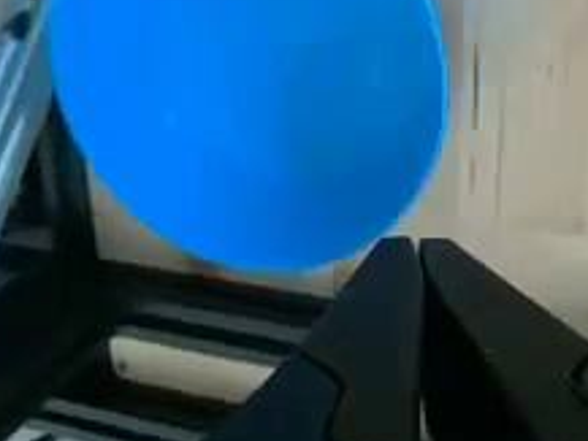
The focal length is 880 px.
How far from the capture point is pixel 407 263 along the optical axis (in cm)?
9.8

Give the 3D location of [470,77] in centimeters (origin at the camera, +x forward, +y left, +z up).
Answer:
(26.3, -5.4, 4.4)

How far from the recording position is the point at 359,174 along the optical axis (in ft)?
0.869

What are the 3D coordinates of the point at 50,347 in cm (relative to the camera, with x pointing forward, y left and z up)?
(31.6, 8.3, -4.3)

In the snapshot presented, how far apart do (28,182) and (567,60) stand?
19.9 centimetres

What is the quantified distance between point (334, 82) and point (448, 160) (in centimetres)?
4.4

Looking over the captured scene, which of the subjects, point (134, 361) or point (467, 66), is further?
point (134, 361)

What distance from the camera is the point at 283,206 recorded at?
27.4 cm

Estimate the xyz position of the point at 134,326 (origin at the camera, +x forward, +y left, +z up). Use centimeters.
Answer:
(33.6, 5.8, -3.8)

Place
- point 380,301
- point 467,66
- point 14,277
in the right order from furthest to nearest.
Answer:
point 14,277 > point 467,66 > point 380,301

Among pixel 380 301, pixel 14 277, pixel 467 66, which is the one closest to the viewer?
pixel 380 301

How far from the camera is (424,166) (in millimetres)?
238

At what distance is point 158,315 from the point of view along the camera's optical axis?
1.092 ft

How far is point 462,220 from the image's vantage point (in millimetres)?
284

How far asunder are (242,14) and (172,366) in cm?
15.1

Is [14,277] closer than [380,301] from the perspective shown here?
No

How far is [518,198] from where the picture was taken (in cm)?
27.3

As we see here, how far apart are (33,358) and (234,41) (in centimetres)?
12.8

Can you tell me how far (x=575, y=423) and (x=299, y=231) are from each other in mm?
204

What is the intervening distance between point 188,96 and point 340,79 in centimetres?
4.8

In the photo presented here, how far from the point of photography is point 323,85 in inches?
10.61

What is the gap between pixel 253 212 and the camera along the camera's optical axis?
0.275 m

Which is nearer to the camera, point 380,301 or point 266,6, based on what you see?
point 380,301
